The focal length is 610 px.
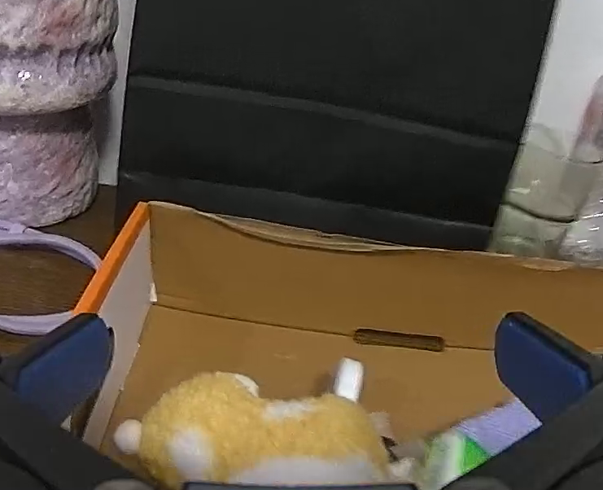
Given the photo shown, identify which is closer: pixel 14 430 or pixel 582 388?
pixel 14 430

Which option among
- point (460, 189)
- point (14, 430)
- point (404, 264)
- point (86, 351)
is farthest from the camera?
point (460, 189)

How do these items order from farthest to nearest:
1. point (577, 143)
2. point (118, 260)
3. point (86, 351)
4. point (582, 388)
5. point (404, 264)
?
point (577, 143) > point (404, 264) > point (118, 260) > point (86, 351) > point (582, 388)

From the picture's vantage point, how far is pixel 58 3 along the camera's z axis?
1.084ft

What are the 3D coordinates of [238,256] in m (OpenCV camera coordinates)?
(-0.036, 0.007, 0.346)

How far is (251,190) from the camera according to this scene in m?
0.386

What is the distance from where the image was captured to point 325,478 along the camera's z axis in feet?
0.628

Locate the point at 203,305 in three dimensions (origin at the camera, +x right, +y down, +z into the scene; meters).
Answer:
(-0.059, 0.037, 0.364)

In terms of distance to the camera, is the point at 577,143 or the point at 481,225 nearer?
the point at 481,225

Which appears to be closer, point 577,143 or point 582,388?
point 582,388

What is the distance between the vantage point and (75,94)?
1.195ft

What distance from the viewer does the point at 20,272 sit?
1.205 feet

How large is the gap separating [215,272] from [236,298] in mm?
21

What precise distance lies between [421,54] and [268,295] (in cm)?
16.9

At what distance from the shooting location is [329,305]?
1.181ft

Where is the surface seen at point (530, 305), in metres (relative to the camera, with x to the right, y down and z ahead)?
(0.141, 0.040, 0.357)

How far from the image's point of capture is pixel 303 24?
33.7cm

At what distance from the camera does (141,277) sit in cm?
33.1

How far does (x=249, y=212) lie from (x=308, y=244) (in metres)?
0.065

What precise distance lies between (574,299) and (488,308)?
5.8 centimetres

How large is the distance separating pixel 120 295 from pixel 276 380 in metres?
0.098

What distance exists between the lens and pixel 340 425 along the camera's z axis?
22.1cm

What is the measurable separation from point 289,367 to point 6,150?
9.38 inches
